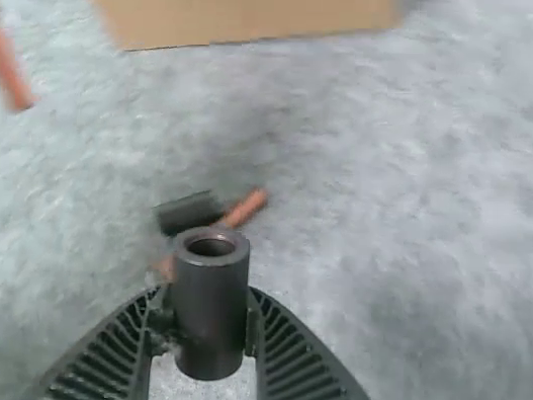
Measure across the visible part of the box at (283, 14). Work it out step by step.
True size ~ 18.6 cm
Endpoints: (103, 14), (396, 14)
Size in the image = 396 - 103 = 293 px
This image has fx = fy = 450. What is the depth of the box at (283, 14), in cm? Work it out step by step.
Depth = focal length * true size / size in the image = 450 * 18.6 / 293 = 28.6 cm
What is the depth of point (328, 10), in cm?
28.3
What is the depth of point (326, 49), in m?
0.29
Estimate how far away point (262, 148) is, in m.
0.27
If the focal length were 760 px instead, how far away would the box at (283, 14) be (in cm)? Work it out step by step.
Depth = focal length * true size / size in the image = 760 * 18.6 / 293 = 48.2 cm
